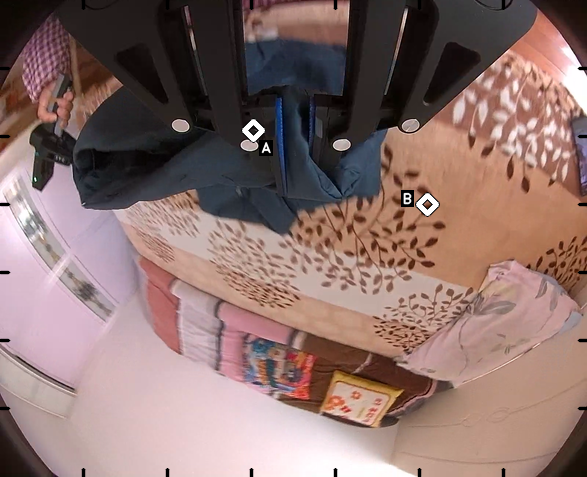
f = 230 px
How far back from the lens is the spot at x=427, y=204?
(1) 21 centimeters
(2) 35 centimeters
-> (2)
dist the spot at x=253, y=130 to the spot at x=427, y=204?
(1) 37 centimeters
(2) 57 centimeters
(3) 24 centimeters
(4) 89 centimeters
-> (1)
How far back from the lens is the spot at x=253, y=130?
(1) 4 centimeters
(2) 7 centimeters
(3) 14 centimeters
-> (2)
